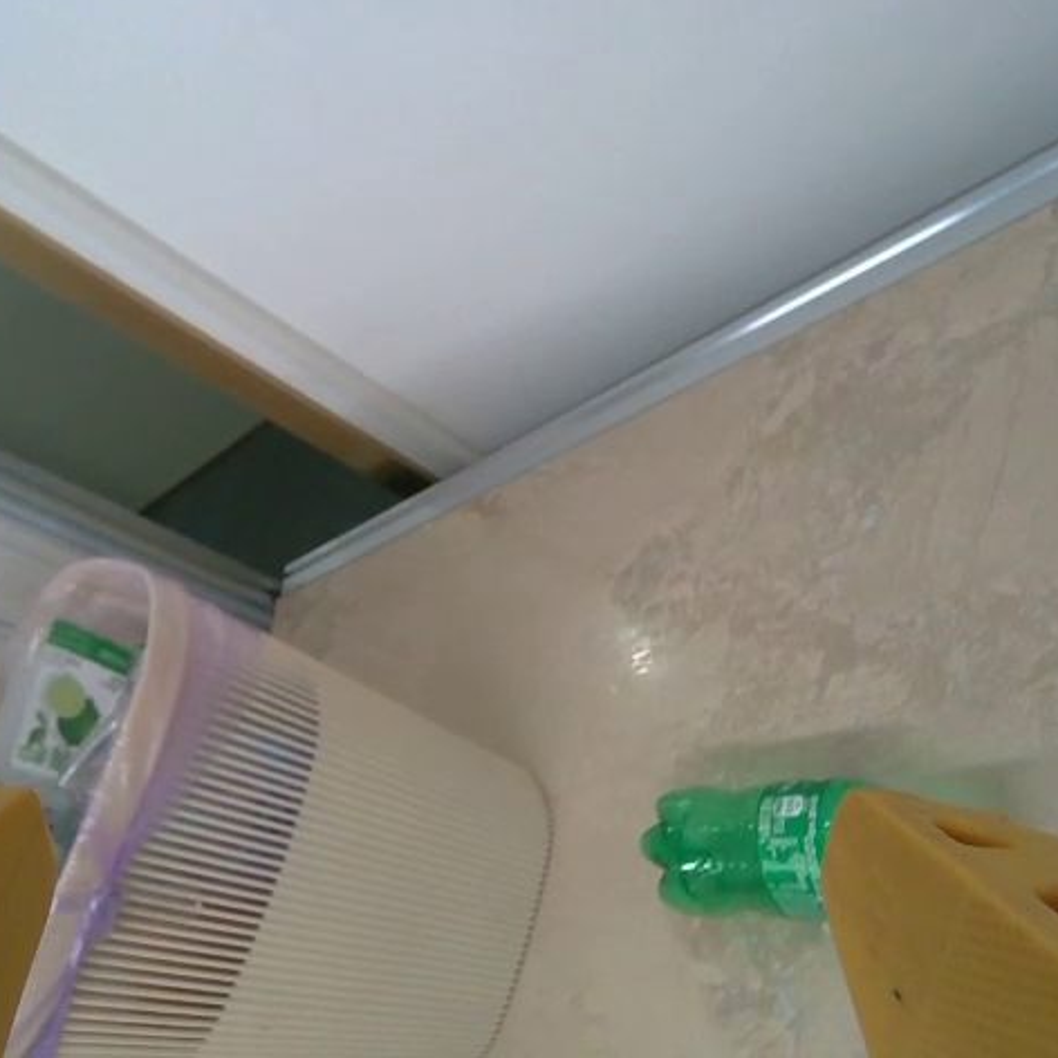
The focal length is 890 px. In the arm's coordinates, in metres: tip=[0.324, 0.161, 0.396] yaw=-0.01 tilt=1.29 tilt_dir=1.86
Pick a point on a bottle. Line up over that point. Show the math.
Bottle: pixel (736, 850)
Spot straight below the gripper: right of the image
Offset right in the image ~ -0.140 m
Offset up in the image ~ 0.111 m
Image right, in the arm's axes = (cos(yaw), sin(yaw)) = (cos(-0.01), sin(-0.01)) = (1.000, -0.010)
Image up, in the arm's axes = (-sin(yaw), cos(yaw)) = (0.010, 1.000)
Move = offset right * image right + offset up * image up = -0.140 * (1.000, -0.010) + 0.111 * (0.010, 1.000) = (-0.139, 0.112) m
Goal = tip + move = (0.324, 0.161) + (-0.139, 0.112) = (0.185, 0.273) m
Distance to move = sqrt((-0.139)**2 + 0.112**2) = 0.179 m
Already lined up (within 0.02 m)? 0.179 >= 0.02, so no
